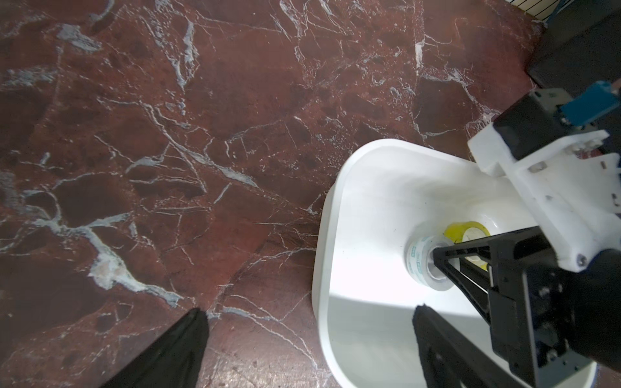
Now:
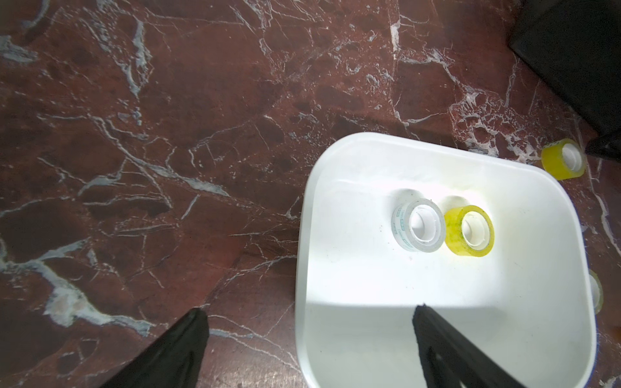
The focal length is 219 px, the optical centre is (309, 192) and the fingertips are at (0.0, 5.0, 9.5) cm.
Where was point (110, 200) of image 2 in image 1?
[152, 180]
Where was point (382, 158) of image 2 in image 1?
[403, 165]
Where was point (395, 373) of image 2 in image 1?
[400, 369]
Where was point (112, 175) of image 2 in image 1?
[156, 157]
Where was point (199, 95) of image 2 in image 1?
[237, 93]
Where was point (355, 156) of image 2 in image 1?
[379, 160]
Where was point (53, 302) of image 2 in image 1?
[97, 266]
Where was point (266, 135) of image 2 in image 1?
[295, 135]
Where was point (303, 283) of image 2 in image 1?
[327, 275]
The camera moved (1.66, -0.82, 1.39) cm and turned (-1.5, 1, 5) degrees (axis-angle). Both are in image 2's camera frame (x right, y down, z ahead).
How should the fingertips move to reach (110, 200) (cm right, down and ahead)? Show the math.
In image 1: (152, 180)
Lens distortion: small
Without the rotation = (152, 180) rotated by (1.5, -1, -5) degrees = (145, 188)
Parallax in x = 145 − 110 = 35 px
Pixels from centre = 145 − 309 = -164 px
Depth = (focal length × move right − pixels from centre × move ahead) / parallax = (219 × 1.66 − (-164) × 1.39) / 35 = (363.54 − (-227.96)) / 35 = 591.5 / 35 = 16.9 cm
Right of the camera = (x − centre x) × depth / focal length = (110 − 309) × 16.9 / 219 = -15.4 cm
Down from the camera = (y − centre y) × depth / focal length = (200 − 192) × 16.9 / 219 = 0.6 cm
From the fingertips = (right, down, depth) − fingertips = (-15.4, 0.6, 16.9) − (0.0, 5.0, 9.5) = (-15.4, -4.4, 7.4) cm
Between the fingers? no
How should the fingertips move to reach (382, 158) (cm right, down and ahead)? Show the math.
In image 1: (403, 165)
Lens distortion: small
Without the rotation = (403, 165) rotated by (1.5, -1, -5) degrees = (396, 151)
Parallax in x = 396 − 382 = 14 px
Pixels from centre = 396 − 309 = 87 px
Depth = (focal length × move right − pixels from centre × move ahead) / parallax = (219 × 1.66 − 87 × 1.39) / 14 = (363.54 − 120.93) / 14 = 242.61 / 14 = 17.3 cm
Right of the camera ≈ 5.8 cm
Down from the camera ≈ -2.5 cm
From the fingertips = (right, down, depth) − fingertips = (5.8, -2.5, 17.3) − (0.0, 5.0, 9.5) = (5.8, -7.5, 7.8) cm
Between the fingers? no
